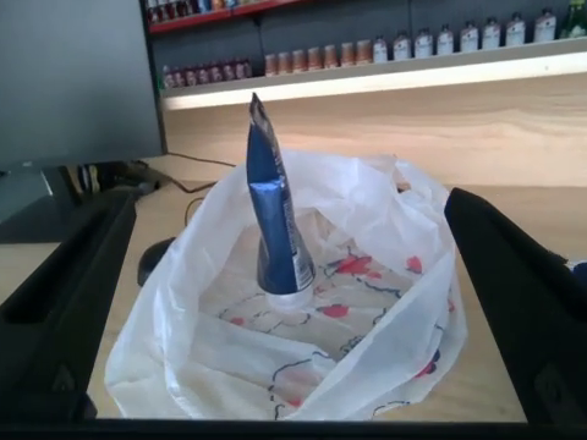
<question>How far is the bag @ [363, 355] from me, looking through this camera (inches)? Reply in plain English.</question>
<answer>From the lens, the bag @ [363, 355] is about 10.4 in away.</answer>
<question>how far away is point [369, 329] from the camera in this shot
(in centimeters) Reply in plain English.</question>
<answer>Point [369, 329] appears at a camera distance of 33.7 cm.</answer>
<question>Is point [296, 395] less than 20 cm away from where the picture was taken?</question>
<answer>No</answer>
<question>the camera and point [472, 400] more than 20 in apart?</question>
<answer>No</answer>
